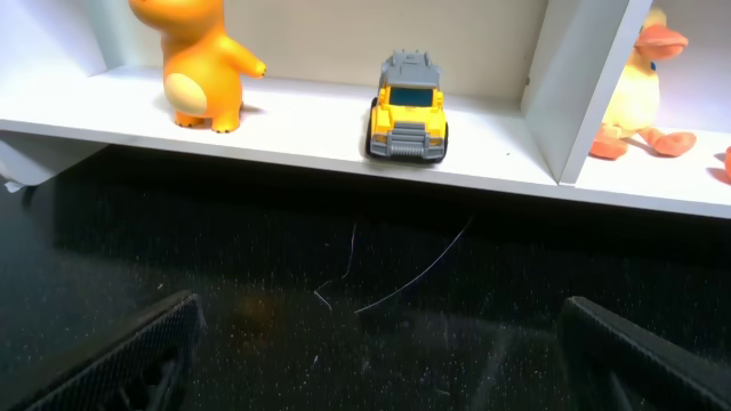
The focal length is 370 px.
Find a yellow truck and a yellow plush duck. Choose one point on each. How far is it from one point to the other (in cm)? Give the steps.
Yellow truck: at (407, 133), depth ≈ 26.8 cm
Yellow plush duck: at (631, 114), depth ≈ 31.0 cm
Offset in the image plane ≈ 19.7 cm
Depth offset = 31.0 - 26.8 = 4.2 cm
Distance = sqrt(offset in the image plane^2 + depth offset^2) = sqrt(19.7^2 + 4.2^2) = 20.1 cm
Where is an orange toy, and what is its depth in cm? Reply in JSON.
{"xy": [207, 58], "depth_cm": 30.0}
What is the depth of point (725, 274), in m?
0.342
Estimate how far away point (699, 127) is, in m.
0.372
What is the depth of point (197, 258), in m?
0.335
